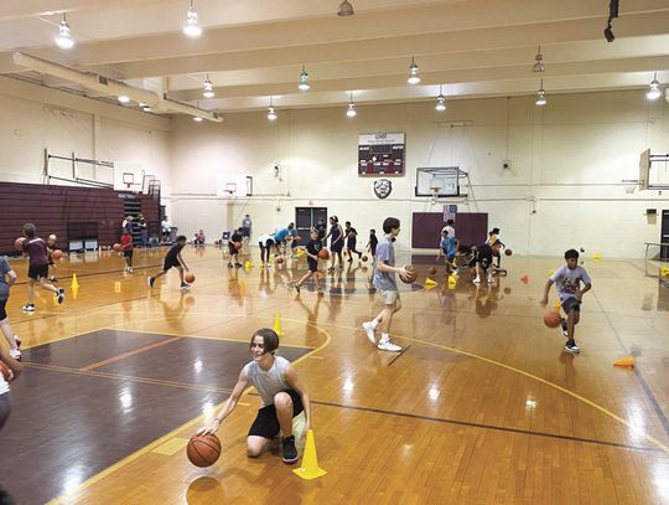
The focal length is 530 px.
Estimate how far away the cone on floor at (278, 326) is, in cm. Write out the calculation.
Edges: (277, 314), (280, 337)
Physical size ~ 36.1 cm
Size in pixels = sqrt((280 - 277)**2 + (337 - 314)**2) = 23 px
Depth = focal length * physical size / size in pixels = 530 * 36.1 / 23 = 831.9 cm
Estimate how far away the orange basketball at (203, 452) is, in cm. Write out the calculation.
Edges: (185, 450), (221, 450)
Physical size ~ 25.5 cm
Size in pixels = 221 - 185 = 36 px
Depth = focal length * physical size / size in pixels = 530 * 25.5 / 36 = 375.4 cm
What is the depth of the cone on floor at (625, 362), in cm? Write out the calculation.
Edges: (613, 363), (635, 363)
Physical size ~ 27.0 cm
Size in pixels = 635 - 613 = 22 px
Depth = focal length * physical size / size in pixels = 530 * 27.0 / 22 = 650.5 cm
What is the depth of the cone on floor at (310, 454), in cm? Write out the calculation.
Edges: (307, 430), (322, 476)
Physical size ~ 34.8 cm
Size in pixels = sqrt((322 - 307)**2 + (476 - 430)**2) = 48 px
Depth = focal length * physical size / size in pixels = 530 * 34.8 / 48 = 384.2 cm
